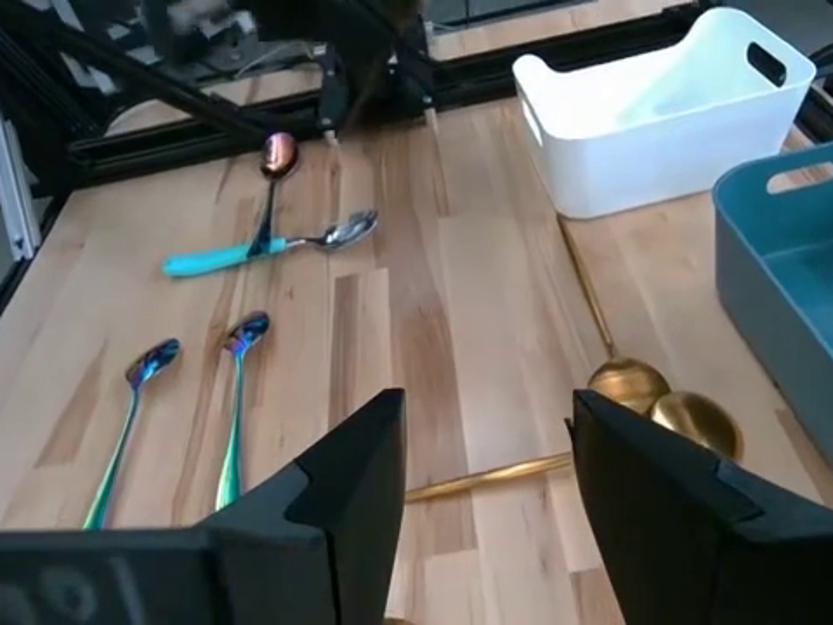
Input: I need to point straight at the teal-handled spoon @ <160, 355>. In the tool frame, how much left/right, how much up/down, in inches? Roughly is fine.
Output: You'd move 9in to the left and 5in down.
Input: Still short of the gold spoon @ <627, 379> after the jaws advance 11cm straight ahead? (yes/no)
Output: Yes.
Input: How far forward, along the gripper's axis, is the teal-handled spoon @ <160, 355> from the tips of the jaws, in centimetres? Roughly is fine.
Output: Looks like 29cm.
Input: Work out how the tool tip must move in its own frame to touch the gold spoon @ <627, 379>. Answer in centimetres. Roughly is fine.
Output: Move the gripper 10cm to the right, 10cm down and 21cm forward.
